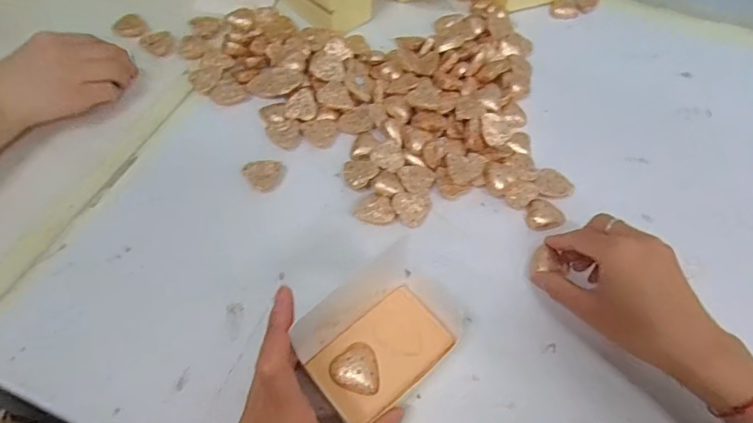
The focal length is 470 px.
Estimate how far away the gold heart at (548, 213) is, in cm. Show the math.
Edge pixels: (525, 216), (565, 216)
True size ≈ 3.6 cm
Apparent size = 565 − 525 = 40 px
Depth = focal length × true size / apparent size = 470 × 3.6 / 40 = 42.3 cm
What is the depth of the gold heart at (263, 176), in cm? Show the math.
Edge pixels: (241, 172), (285, 172)
True size ≈ 4.1 cm
Apparent size = 285 − 241 = 44 px
Depth = focal length × true size / apparent size = 470 × 4.1 / 44 = 43.8 cm
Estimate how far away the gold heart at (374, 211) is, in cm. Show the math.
Edge pixels: (352, 212), (396, 212)
True size ≈ 3.8 cm
Apparent size = 396 − 352 = 44 px
Depth = focal length × true size / apparent size = 470 × 3.8 / 44 = 40.6 cm
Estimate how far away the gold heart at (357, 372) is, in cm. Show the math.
Edge pixels: (358, 342), (358, 394)
True size ≈ 3.5 cm
Apparent size = 394 − 342 = 52 px
Depth = focal length × true size / apparent size = 470 × 3.5 / 52 = 31.6 cm
